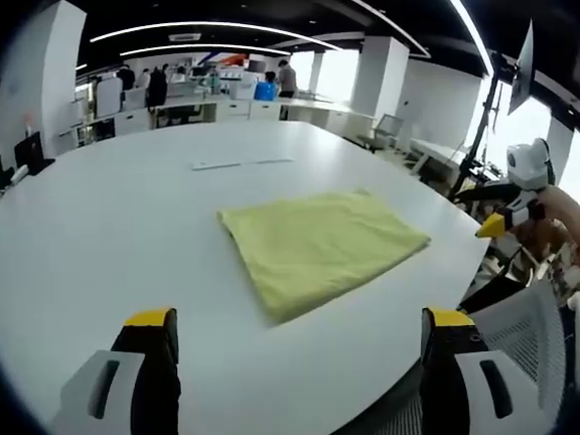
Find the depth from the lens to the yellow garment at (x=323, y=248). roughly 0.33 metres
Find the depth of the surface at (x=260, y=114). roughly 2.37 metres
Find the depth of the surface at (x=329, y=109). roughly 2.84 metres
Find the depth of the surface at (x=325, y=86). roughly 5.02 metres
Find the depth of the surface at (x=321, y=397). roughly 0.15 metres
